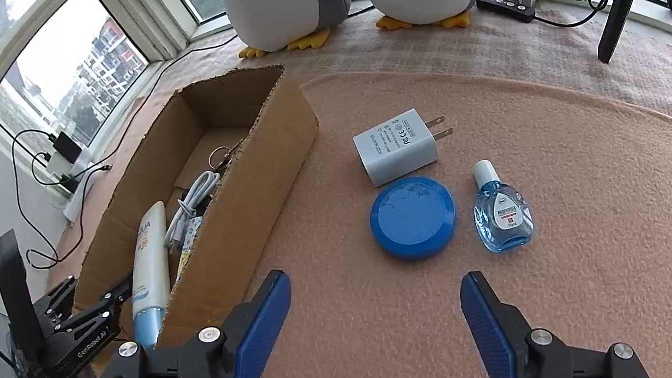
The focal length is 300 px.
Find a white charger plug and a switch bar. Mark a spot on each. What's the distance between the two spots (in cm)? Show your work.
White charger plug: at (397, 152), depth ≈ 18.2 cm
Switch bar: at (506, 3), depth ≈ 26.3 cm
Gap across the image ≈ 22.9 cm
Depth gap = 26.3 - 18.2 = 8.1 cm
Straight-line distance = √(gap across the image² + depth gap²) = √(22.9² + 8.1²) = 24.3 cm
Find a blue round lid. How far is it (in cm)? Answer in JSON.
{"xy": [411, 218], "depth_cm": 16.7}
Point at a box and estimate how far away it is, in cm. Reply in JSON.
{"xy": [226, 208], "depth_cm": 15.5}
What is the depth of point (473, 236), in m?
0.165
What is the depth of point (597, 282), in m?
0.128
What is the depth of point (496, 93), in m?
0.211
